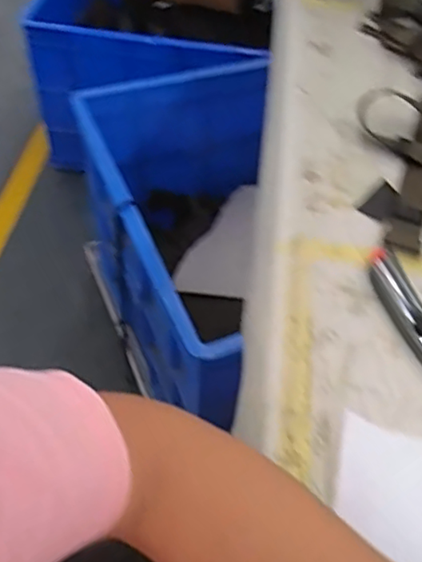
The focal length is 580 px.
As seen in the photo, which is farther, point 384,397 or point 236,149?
point 236,149

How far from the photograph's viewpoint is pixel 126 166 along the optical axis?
1295 millimetres

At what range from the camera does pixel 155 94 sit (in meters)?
1.166

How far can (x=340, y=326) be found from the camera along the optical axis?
1.669 feet

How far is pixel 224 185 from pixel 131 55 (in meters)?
0.415

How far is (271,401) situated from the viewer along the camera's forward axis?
0.460m

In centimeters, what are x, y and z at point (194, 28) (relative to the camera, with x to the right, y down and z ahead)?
(-5.1, -78.9, 178.4)

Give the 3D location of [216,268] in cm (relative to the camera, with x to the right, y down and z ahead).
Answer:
(1.2, -2.7, 117.5)

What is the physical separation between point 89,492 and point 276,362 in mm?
223

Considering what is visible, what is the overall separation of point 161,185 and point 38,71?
0.488 metres

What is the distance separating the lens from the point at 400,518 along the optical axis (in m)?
0.405

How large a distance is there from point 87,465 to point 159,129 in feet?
3.373

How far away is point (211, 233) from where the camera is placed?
1.230m

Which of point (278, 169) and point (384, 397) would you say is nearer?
point (384, 397)

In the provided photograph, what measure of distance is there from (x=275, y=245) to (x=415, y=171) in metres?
0.210

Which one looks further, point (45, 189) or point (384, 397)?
point (45, 189)

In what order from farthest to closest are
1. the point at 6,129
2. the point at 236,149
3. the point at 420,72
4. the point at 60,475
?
1. the point at 6,129
2. the point at 236,149
3. the point at 420,72
4. the point at 60,475

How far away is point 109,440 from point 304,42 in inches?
27.24

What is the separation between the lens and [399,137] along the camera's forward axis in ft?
2.221

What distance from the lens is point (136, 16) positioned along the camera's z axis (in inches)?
70.91

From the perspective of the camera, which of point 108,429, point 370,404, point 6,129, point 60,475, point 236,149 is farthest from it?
point 6,129

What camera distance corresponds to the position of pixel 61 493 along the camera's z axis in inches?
10.96

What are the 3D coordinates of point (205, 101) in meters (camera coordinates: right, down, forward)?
(-0.011, -0.373, 1.197)
